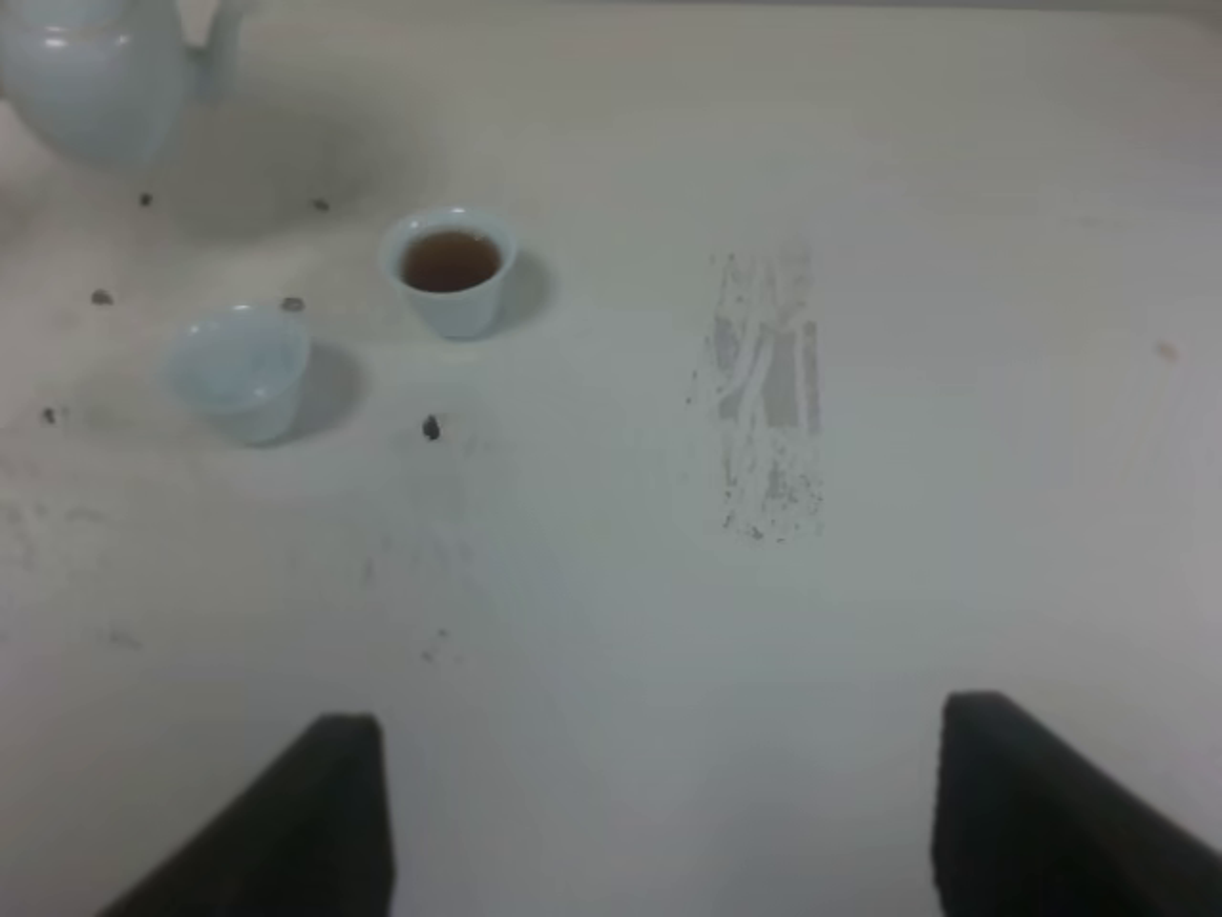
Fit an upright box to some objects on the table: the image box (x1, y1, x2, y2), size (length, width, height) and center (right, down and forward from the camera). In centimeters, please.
1. small white cup: [164, 304, 311, 445]; [5.2, 4.7, 4.1]; [-14.5, -2.8, 47.5] cm
2. small white cup: [378, 206, 517, 340]; [5.7, 3.9, 3.8]; [-7.0, -7.3, 51.3] cm

